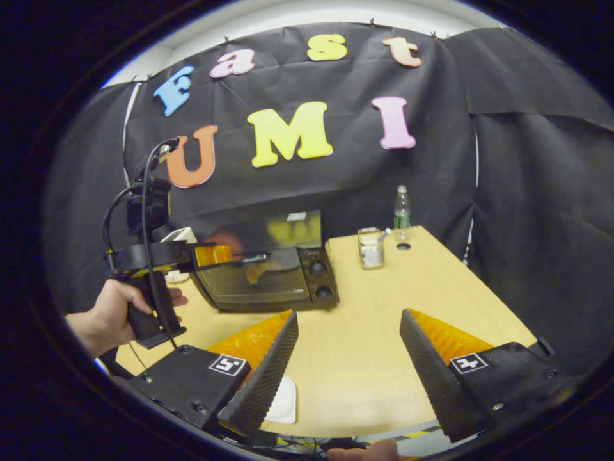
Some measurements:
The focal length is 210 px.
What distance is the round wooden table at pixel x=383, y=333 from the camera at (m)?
~0.356 meters.
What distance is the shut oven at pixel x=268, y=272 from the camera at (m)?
~0.430 meters.
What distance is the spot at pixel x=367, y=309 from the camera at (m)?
~0.433 meters.
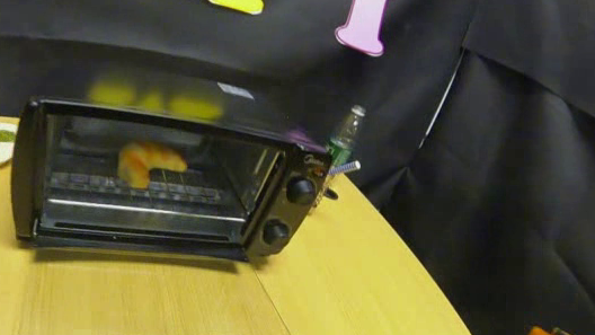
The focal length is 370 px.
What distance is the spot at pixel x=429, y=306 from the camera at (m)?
~0.538 meters.
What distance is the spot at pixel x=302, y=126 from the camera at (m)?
~0.957 meters.
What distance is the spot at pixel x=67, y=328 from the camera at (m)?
~0.233 meters.
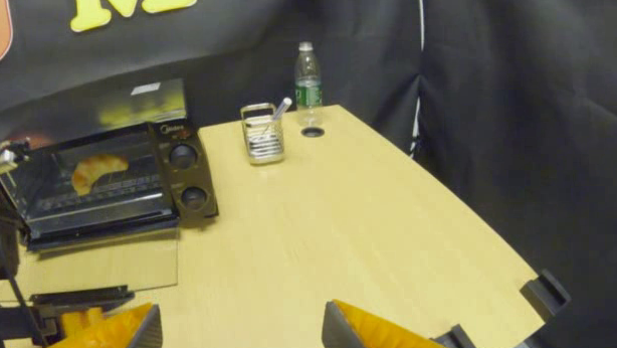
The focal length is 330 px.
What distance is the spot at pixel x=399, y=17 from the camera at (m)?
~0.920 meters.
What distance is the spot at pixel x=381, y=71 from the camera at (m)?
~0.991 meters.
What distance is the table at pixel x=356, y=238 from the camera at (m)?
~0.451 meters.
